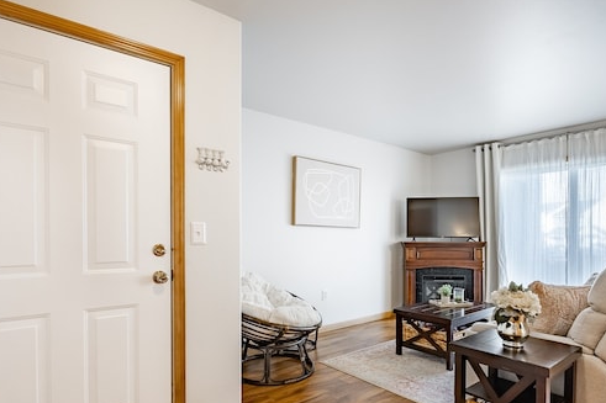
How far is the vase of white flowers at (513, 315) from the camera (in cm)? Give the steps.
Edge pixels: (515, 282), (515, 349)
True size ≈ 33.8 cm
Size in the image = 349 − 282 = 67 px
Focal length ≈ 360 px
Distance from the camera = focal length × true size ÷ size in the image = 360 × 33.8 ÷ 67 = 181.6 cm
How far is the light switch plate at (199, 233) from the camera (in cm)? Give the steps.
Edge pixels: (198, 221), (198, 245)
True size ≈ 13.1 cm
Size in the image = 245 − 221 = 24 px
Distance from the camera = focal length × true size ÷ size in the image = 360 × 13.1 ÷ 24 = 196.5 cm
